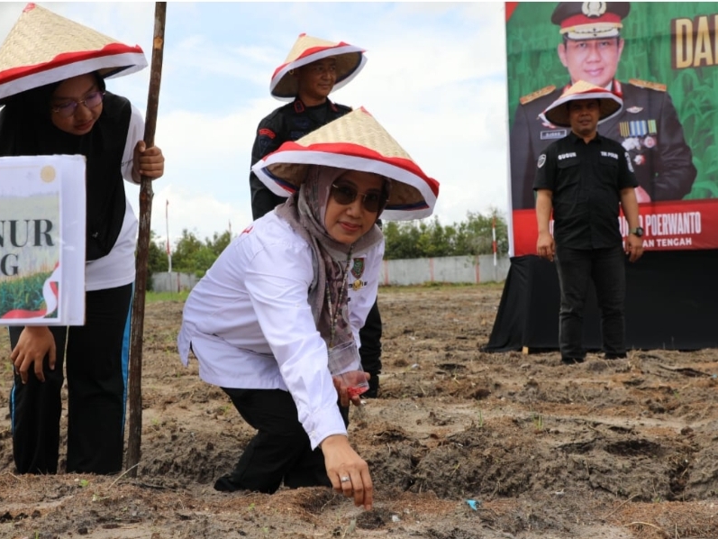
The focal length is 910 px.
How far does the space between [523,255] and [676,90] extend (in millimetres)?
1746

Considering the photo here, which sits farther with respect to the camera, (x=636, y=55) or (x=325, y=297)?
(x=636, y=55)

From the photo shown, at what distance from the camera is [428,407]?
431 cm

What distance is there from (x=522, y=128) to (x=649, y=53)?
115 centimetres

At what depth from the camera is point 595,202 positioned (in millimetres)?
5880

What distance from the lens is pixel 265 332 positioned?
8.16 ft

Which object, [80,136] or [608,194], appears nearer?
[80,136]

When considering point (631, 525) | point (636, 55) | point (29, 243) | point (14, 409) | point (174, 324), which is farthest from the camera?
point (174, 324)

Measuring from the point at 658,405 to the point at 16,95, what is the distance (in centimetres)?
323

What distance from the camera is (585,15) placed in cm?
724

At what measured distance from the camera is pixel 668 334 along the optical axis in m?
7.49

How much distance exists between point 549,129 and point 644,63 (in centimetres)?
92

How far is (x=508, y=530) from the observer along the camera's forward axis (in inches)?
94.4

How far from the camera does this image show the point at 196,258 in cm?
4090

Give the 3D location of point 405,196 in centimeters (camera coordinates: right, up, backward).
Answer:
(15, 23, -289)

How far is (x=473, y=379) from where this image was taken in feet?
17.4

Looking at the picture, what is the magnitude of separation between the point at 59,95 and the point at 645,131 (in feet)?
18.5

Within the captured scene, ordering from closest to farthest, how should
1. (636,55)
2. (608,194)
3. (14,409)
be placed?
(14,409) → (608,194) → (636,55)

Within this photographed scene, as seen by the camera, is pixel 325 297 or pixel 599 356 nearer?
pixel 325 297

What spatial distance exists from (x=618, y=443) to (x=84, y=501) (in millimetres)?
2064

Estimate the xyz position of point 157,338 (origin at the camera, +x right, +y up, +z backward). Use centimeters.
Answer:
(-193, -66, -865)

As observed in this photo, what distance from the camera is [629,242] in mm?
6181

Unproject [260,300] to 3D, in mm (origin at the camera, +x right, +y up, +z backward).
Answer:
(-274, -87, -2536)
